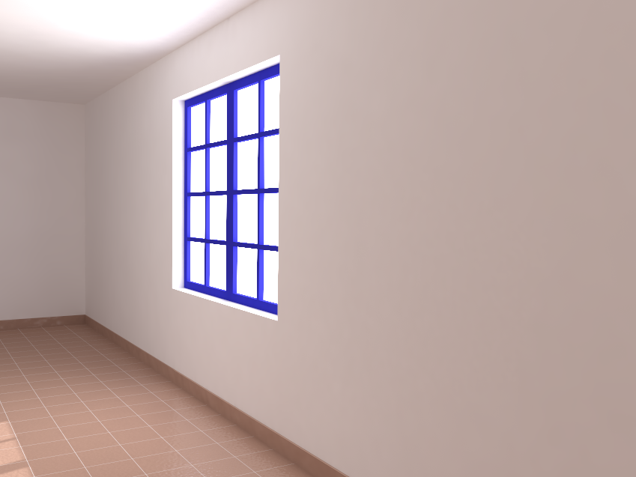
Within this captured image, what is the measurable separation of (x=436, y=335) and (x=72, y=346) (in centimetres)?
478

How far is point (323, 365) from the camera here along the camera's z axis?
3.20 meters

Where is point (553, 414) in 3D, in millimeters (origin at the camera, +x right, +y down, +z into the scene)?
(729, 544, 2052)

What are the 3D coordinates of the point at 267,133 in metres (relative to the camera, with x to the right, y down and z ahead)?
(-0.30, -0.62, 3.90)

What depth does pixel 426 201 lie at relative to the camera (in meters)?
2.55

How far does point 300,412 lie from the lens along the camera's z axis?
11.2 feet

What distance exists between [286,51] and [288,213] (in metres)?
0.85

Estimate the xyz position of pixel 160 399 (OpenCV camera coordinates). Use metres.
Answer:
(-1.08, 1.11, 4.58)

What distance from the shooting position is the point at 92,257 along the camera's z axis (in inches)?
288

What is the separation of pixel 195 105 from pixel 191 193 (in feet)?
2.14

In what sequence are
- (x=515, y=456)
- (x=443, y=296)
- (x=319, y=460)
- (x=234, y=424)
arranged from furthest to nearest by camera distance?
(x=234, y=424)
(x=319, y=460)
(x=443, y=296)
(x=515, y=456)

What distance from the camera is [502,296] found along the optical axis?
2.23m

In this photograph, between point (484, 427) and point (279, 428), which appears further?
point (279, 428)

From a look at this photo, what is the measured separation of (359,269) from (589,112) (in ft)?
4.19

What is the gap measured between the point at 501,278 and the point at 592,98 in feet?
2.12

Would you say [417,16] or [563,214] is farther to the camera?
[417,16]

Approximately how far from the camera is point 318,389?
128 inches

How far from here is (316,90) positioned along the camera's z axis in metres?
3.23

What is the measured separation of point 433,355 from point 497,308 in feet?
1.27

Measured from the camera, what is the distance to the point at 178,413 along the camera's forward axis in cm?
426

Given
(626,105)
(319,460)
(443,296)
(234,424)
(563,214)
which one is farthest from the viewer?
(234,424)

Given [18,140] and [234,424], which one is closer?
[234,424]

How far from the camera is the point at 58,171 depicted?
24.4ft
